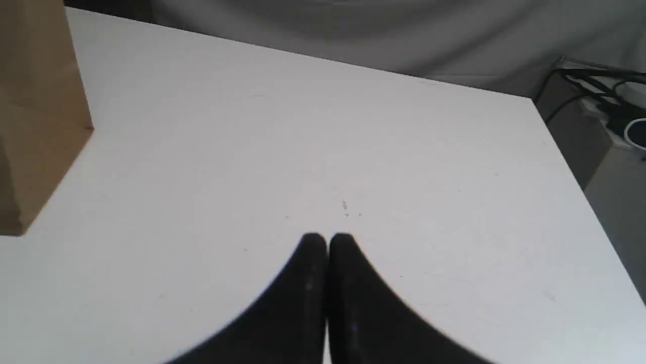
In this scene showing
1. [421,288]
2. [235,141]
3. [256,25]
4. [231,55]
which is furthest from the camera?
[256,25]

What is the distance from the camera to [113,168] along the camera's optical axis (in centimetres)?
38.8

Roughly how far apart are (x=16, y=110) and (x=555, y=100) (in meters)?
1.100

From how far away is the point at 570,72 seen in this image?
1119 mm

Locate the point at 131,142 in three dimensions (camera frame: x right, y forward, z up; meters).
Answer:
(-0.178, 0.420, 0.017)

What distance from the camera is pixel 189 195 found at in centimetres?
37.5

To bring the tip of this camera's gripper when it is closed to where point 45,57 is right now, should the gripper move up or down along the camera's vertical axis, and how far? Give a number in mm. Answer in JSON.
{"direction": "up", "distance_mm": 103}

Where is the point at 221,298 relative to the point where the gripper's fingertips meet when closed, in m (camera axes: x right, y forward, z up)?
(-0.069, 0.180, -0.060)

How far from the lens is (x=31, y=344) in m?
0.259

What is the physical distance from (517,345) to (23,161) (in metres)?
0.350

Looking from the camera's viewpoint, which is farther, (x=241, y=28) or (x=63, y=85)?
(x=241, y=28)

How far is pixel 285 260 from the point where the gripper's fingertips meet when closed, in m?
0.220

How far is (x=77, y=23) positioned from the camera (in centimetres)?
61.5

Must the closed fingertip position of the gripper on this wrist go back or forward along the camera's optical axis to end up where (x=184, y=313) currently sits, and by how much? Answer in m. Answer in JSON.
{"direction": "forward", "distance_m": 0.168}

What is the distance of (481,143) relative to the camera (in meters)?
0.511

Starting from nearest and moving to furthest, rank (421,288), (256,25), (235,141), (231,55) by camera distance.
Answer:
(421,288), (235,141), (231,55), (256,25)

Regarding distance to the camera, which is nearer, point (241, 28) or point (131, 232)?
point (131, 232)

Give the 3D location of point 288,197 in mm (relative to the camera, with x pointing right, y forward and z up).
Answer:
(-34, 390, -31)

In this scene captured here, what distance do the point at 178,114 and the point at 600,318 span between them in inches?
16.00

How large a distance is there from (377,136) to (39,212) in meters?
0.310

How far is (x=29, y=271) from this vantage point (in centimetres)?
29.6

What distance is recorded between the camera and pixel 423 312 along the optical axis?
1.037ft

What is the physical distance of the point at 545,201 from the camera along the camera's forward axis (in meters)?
0.440

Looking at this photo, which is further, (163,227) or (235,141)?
(235,141)

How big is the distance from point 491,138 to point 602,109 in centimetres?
61.0

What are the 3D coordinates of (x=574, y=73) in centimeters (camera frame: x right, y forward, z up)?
(58.7, 111.2, 20.8)

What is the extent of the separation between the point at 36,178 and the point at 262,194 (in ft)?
0.537
